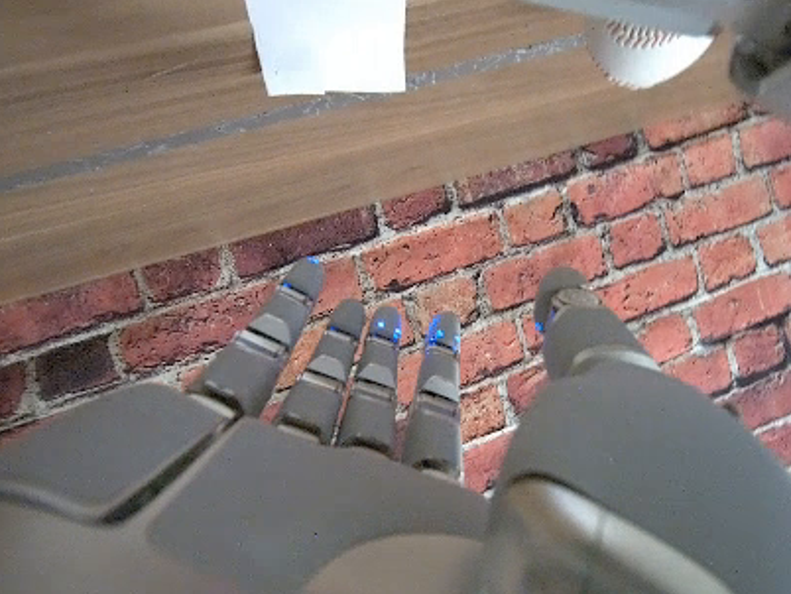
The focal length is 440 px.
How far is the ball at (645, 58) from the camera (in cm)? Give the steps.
Physical size ≈ 5.4 cm
Opposite edges: (590, 49), (689, 66)
Size in the image = √((689 − 590)² + (66 − 49)²) = 100 px
Distance = focal length × physical size / size in the image = 440 × 5.4 / 100 = 23.8 cm
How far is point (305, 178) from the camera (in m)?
0.411
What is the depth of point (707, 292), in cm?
64.0
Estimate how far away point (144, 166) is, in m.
0.302
